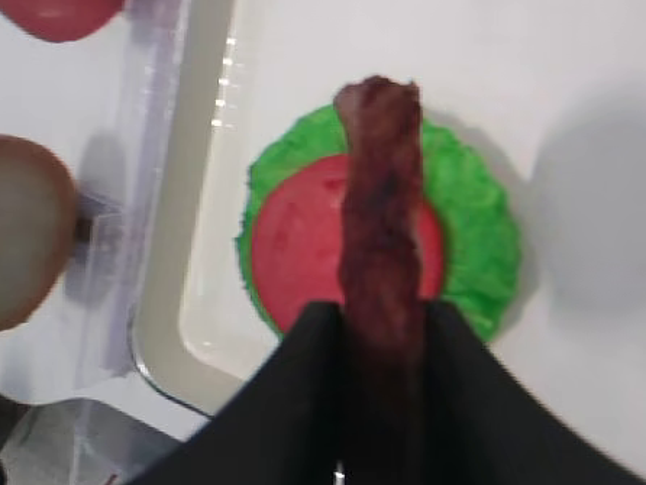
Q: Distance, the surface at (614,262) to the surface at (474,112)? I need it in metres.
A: approx. 0.081 m
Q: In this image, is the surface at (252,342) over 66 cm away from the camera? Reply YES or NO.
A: NO
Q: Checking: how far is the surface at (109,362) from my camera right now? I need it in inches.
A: approx. 14.5 in
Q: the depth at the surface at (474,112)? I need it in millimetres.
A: approx. 281 mm
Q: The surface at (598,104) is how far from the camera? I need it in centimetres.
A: approx. 26.0 cm
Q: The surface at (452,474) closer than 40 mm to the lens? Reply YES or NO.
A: NO
